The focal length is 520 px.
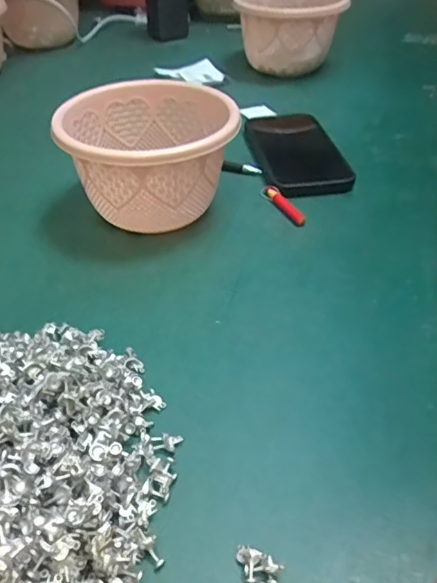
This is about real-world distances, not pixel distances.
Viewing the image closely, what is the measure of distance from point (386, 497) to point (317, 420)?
59 mm

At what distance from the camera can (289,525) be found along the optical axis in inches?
10.17

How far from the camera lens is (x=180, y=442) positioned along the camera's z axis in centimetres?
29.2

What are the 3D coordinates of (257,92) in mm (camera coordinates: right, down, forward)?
(50, -256, 694)

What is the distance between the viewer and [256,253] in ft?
1.420

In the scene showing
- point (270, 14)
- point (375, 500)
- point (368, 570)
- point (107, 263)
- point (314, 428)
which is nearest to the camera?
point (368, 570)

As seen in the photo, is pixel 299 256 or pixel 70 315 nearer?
pixel 70 315

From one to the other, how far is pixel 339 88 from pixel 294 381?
1.534 feet

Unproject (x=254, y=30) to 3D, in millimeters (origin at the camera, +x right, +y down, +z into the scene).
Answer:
(46, -332, 692)

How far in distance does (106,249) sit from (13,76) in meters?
0.447

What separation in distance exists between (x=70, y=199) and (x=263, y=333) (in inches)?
9.23

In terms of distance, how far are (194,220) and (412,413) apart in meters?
0.233

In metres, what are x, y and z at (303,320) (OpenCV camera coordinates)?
(0.060, 0.021, 0.374)

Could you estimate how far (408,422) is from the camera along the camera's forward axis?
1.013 feet

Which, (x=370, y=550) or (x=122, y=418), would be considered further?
(x=122, y=418)

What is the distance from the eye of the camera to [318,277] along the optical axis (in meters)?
0.407

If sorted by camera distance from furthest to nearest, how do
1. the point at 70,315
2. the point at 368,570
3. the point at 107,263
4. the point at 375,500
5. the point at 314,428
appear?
the point at 107,263, the point at 70,315, the point at 314,428, the point at 375,500, the point at 368,570

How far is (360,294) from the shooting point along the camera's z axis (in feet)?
1.293

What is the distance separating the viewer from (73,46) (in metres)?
0.812

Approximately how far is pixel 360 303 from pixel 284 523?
183mm

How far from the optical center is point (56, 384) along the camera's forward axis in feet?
0.878

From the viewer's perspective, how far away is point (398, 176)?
54.5 centimetres

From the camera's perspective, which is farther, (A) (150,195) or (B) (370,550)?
(A) (150,195)
